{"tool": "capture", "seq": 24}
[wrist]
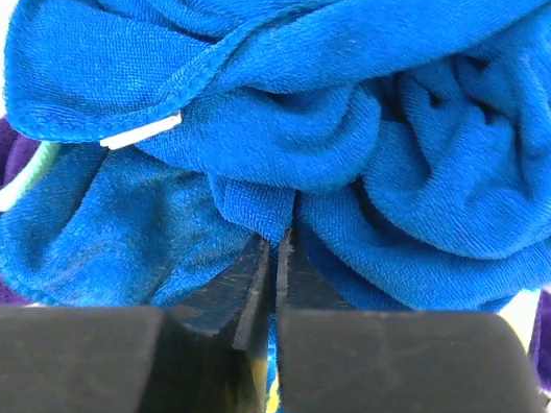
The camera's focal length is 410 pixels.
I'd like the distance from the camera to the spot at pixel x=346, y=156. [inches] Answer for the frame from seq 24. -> 4.6 in
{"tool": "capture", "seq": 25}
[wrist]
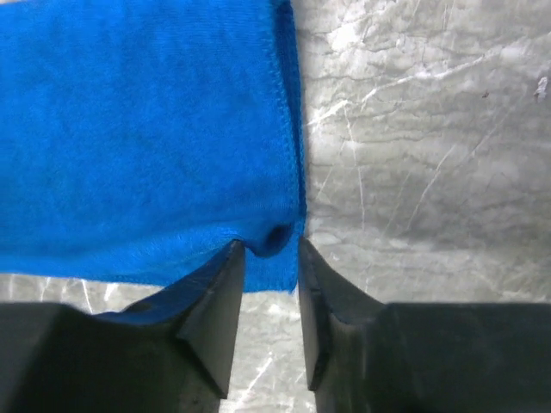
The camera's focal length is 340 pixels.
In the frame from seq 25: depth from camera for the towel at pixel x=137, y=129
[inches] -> 7.2 in
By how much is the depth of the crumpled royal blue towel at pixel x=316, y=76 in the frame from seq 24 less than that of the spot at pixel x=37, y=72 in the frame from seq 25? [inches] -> 2.9 in
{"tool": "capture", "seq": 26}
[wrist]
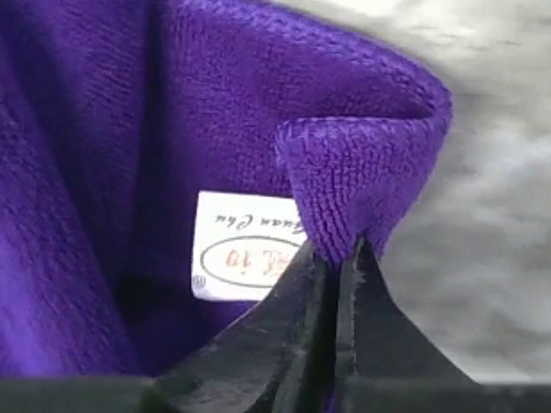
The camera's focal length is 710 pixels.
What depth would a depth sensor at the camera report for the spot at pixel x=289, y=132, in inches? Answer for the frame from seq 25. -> 6.6 in
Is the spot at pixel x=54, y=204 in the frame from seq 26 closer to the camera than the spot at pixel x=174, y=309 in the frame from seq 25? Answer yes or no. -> no
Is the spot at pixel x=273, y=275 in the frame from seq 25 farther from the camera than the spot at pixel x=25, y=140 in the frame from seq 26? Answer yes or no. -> yes
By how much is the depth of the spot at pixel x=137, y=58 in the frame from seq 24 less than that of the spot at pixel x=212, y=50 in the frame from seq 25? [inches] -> 1.4 in
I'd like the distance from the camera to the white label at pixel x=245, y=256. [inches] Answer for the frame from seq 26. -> 6.2 in
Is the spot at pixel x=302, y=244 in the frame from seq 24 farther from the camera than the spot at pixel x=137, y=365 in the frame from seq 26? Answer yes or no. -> no
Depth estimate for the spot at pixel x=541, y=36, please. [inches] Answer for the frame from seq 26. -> 5.4 in
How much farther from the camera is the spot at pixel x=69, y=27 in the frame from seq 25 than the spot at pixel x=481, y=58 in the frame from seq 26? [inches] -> 1.0 in
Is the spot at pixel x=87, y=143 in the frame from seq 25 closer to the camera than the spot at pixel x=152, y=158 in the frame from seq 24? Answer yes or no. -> no
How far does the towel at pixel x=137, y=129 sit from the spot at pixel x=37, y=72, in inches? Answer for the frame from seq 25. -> 2.5 in
